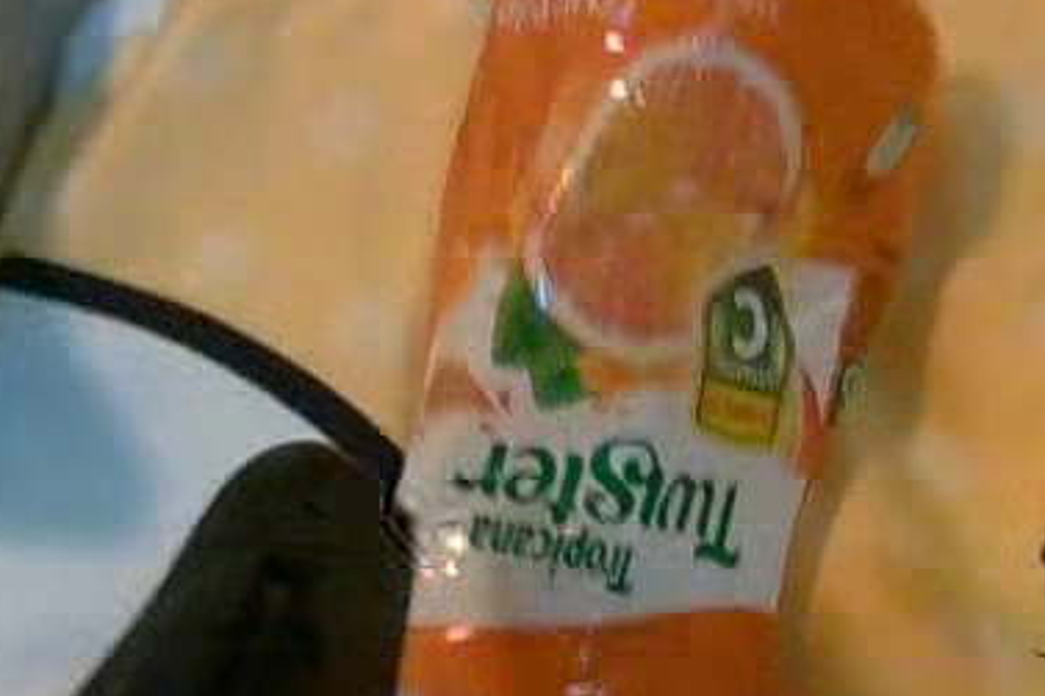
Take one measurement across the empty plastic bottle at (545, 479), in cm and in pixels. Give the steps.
Actual span ≈ 4.9 cm
Endpoints: (411, 445), (787, 542)
Apparent span = √((787 - 411)² + (542 - 445)²) = 388 px
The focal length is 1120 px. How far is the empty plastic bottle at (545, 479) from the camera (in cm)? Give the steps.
Depth = focal length · actual span / apparent span = 1120 · 4.9 / 388 = 14.1 cm
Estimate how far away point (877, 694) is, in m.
0.150
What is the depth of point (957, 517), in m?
0.154
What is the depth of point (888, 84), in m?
0.140
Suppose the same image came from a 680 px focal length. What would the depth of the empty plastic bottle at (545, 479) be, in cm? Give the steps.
Depth = focal length · actual span / apparent span = 680 · 4.9 / 388 = 8.6 cm
